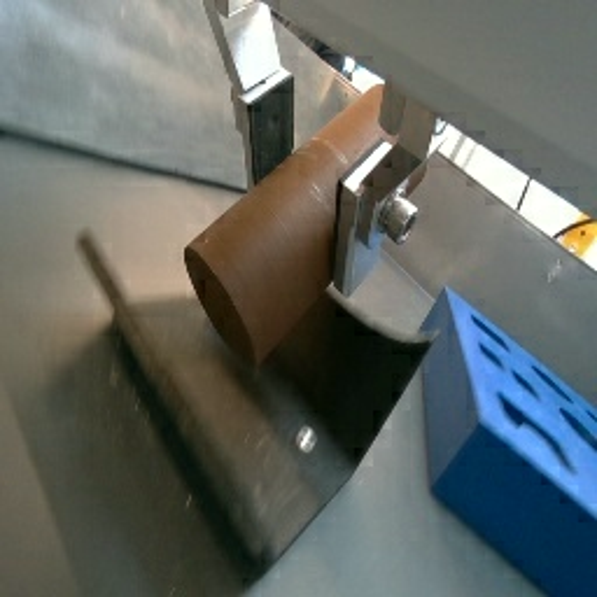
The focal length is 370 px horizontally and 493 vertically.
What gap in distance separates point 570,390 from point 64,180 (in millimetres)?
497

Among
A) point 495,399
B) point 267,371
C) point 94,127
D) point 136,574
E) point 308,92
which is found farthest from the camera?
point 308,92

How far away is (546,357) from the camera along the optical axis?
0.493m

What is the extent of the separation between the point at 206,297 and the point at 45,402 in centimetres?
7.2

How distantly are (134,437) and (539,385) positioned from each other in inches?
13.60

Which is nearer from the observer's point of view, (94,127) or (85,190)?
(85,190)

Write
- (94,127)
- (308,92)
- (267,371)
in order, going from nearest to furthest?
1. (267,371)
2. (94,127)
3. (308,92)

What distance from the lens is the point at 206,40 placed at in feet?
1.307

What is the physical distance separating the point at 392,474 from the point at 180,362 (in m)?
0.135

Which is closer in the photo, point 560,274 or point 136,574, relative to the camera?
point 136,574

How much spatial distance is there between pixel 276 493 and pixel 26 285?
135mm

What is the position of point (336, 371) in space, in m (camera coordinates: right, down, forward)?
(0.024, 0.029, 0.195)

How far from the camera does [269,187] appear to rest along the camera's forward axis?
4.85 inches

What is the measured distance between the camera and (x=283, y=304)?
119 millimetres

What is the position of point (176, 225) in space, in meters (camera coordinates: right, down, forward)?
(-0.092, -0.044, 0.287)

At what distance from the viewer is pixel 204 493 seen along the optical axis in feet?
0.476

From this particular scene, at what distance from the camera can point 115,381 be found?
15.9cm

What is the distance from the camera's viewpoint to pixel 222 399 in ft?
0.575

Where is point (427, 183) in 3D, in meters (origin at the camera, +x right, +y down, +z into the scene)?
(0.220, -0.140, 0.588)

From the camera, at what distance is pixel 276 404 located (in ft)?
0.635

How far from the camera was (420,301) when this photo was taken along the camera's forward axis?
519 millimetres

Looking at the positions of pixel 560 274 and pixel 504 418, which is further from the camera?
pixel 560 274
